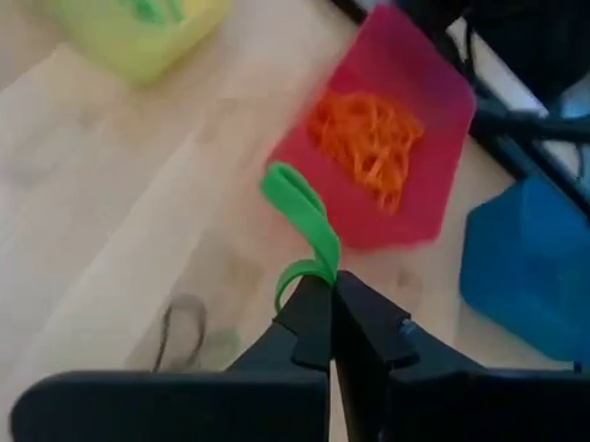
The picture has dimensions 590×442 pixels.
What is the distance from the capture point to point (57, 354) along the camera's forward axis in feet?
0.657

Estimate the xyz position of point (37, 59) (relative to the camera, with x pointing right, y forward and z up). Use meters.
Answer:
(-0.156, 0.238, 0.098)

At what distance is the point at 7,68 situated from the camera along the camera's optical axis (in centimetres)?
22.8

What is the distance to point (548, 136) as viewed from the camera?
16.84 inches

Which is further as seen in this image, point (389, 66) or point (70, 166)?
point (389, 66)

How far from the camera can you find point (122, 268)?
0.750 feet

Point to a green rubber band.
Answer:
[307, 233]

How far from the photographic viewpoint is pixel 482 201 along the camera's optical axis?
0.435m

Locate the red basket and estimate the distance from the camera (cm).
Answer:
(435, 123), 37.9 cm

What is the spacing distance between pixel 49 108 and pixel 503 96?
0.469 metres

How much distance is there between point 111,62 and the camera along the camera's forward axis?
0.859 ft

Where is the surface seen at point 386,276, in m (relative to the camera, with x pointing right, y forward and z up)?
(0.076, 0.331, -0.047)

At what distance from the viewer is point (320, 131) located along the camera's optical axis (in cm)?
31.1

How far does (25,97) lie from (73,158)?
0.145 ft

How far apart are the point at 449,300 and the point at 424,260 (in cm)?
4.3

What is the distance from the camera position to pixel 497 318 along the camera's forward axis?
38.0 cm

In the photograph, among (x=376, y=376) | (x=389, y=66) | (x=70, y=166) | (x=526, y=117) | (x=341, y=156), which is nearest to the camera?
(x=376, y=376)

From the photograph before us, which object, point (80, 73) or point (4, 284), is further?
point (80, 73)

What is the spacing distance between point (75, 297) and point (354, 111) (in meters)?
0.251
